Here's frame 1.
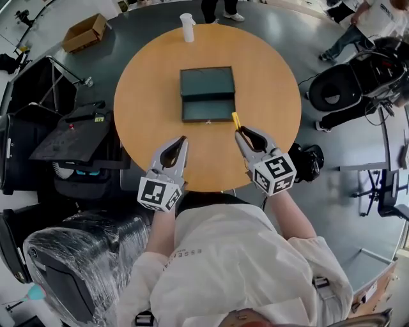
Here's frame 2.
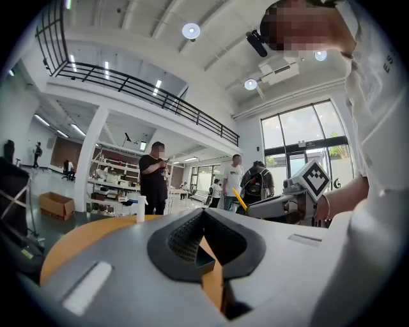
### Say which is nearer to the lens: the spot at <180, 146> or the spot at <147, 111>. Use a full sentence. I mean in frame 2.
Of the spot at <147, 111> and the spot at <180, 146>, the one nearer the lens is the spot at <147, 111>.

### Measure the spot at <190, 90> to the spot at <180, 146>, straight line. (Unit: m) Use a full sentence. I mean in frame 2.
As the crow flies, the spot at <190, 90> to the spot at <180, 146> is 2.36 m.

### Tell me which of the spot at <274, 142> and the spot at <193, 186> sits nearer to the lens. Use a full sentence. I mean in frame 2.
Comparing how far the spot at <274, 142> and the spot at <193, 186> are from the camera, the nearer is the spot at <274, 142>.

